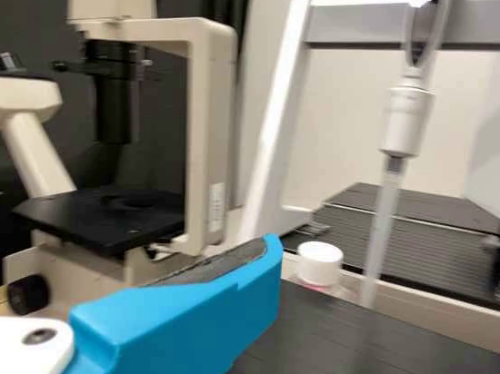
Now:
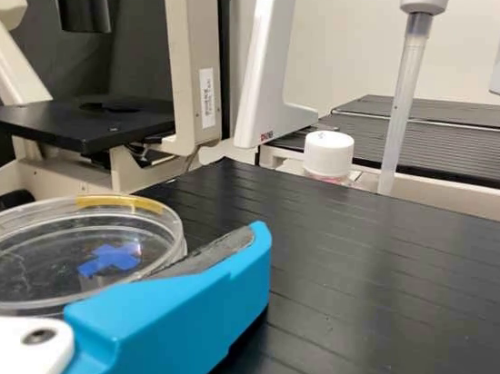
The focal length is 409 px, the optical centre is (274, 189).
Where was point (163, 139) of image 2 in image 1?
[174, 239]
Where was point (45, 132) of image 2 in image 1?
[71, 233]
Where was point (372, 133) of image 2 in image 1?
[359, 232]
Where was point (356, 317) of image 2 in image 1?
out of view
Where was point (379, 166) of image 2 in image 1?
[363, 273]
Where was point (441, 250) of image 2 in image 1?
[411, 371]
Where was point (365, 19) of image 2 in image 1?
[354, 114]
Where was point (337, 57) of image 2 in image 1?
[329, 145]
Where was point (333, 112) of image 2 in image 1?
[325, 204]
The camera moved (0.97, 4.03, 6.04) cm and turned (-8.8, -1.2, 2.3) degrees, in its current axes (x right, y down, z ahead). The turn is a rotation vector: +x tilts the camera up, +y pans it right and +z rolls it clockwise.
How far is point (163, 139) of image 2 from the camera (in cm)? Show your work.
Same point in image 1: (174, 239)
Lens distortion: small
Corrected for the turn = (174, 239) rotated by (8.8, 1.2, -2.3) degrees = (185, 180)
Disparity in y = 180 - 139 = 41 px
Pixels from centre = 180 - 189 = -9 px
Depth = (focal length * move down - pixels from centre * move ahead) / disparity = (409 * 4.03 - (-9) * 6.04) / 41 = (1648.27 - (-54.36)) / 41 = 1702.63 / 41 = 41.5 cm
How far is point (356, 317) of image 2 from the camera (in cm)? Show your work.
Same point in image 1: out of view, so can't triangulate
Depth by eye ~ 16.4 cm
